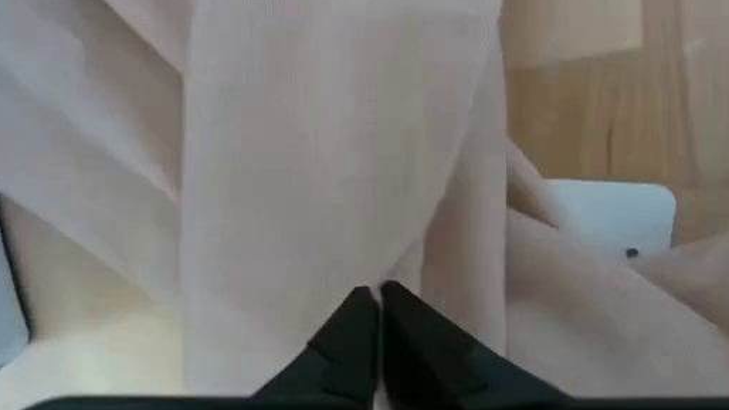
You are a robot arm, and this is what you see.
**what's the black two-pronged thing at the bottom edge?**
gripper fingers

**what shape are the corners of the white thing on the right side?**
The visible corners are rounded.

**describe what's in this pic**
A black gripper's fingers are at a pale pinkish-beige cloth draped in folds over a light wood surface, with a white rounded-corner object partly showing on the right.

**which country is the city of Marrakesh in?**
Morocco

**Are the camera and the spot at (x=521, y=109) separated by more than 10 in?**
No

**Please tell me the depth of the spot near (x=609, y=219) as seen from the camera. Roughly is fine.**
5 in

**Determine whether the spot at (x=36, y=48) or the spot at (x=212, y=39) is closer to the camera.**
The spot at (x=212, y=39)

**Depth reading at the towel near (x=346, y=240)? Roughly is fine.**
5 in

